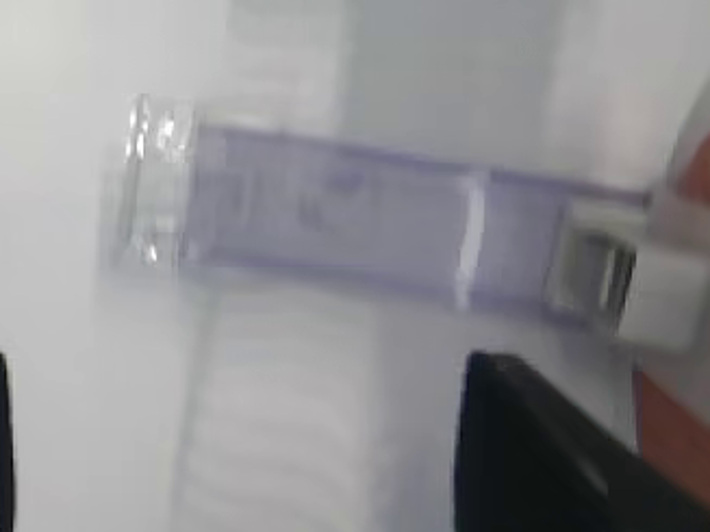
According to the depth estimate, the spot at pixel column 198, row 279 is 0.264 m from the camera.
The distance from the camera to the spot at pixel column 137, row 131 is 0.253 m.
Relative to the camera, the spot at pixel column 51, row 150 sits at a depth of 0.251 m.
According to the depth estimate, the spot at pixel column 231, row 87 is 0.253 m from the camera.
